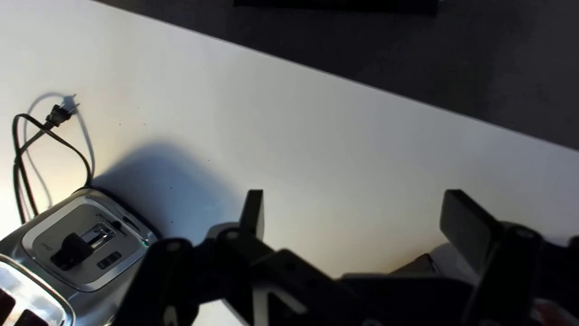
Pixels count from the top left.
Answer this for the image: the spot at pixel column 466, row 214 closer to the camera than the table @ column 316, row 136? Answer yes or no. Yes
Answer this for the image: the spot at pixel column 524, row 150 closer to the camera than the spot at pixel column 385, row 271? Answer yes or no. Yes
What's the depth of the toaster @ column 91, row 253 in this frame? 46 cm
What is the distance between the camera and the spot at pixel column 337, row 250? 52 cm
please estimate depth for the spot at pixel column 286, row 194 51 cm
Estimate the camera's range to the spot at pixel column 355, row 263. 52 cm
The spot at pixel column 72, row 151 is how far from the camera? 54 cm
